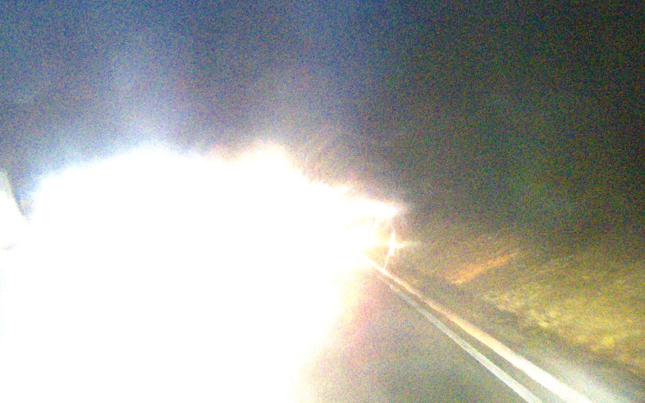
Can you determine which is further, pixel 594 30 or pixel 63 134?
pixel 63 134

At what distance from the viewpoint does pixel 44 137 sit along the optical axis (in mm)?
55486

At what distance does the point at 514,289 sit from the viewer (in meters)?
15.7

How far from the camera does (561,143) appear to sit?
25.1 metres

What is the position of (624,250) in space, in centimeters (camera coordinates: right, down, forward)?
(510, 78, 1419)

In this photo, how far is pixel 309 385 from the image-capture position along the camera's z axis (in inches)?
318

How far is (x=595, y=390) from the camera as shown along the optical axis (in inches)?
286

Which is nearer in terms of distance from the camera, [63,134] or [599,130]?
[599,130]

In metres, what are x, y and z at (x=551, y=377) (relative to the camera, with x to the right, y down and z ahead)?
(2.22, 1.63, 8.14)

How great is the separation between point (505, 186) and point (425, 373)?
21738 mm

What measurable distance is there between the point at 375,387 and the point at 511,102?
2320cm

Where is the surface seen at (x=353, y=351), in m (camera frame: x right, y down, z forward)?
(0.37, 1.70, 10.13)

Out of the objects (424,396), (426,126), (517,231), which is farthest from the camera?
(426,126)

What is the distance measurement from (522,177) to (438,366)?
2013 cm

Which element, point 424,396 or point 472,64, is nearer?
point 424,396

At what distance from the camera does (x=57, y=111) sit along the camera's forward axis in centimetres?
5751

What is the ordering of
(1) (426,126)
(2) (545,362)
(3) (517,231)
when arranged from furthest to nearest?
1. (1) (426,126)
2. (3) (517,231)
3. (2) (545,362)

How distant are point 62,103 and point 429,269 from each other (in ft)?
127

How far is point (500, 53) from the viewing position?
29.1 metres

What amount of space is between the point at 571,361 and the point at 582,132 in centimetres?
1430

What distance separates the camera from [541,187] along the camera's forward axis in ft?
78.7

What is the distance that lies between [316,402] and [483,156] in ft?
94.7

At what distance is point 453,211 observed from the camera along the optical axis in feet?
138
